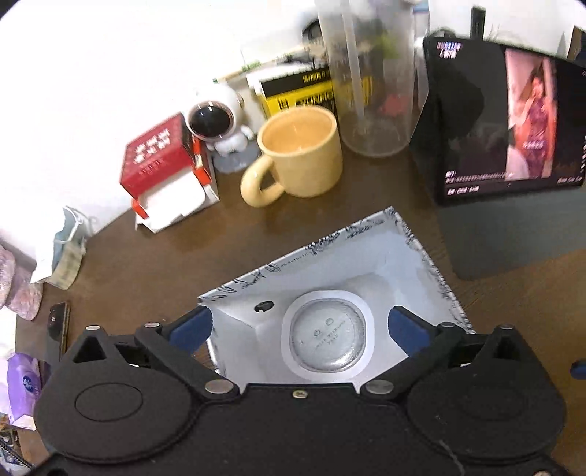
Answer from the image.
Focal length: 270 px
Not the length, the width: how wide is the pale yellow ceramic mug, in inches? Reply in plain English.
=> I'd put it at 4 in.
